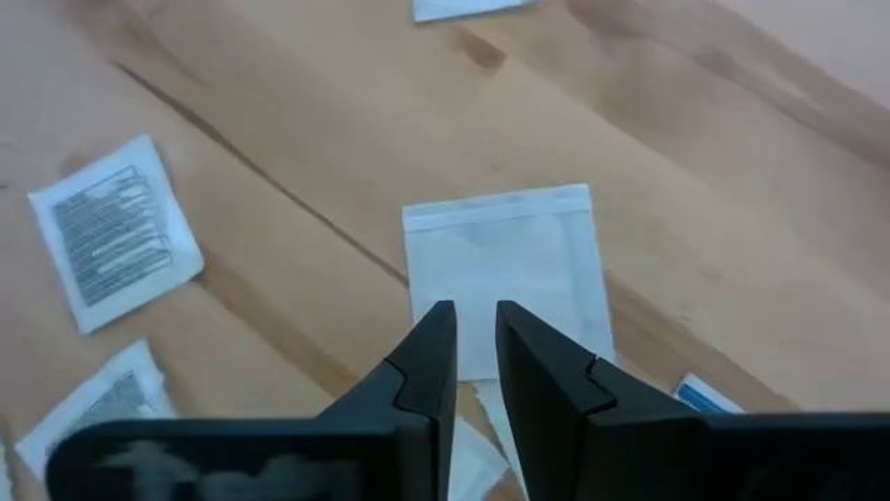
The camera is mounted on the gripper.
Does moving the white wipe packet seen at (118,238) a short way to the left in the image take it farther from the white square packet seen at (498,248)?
yes

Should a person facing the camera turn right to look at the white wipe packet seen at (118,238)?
yes

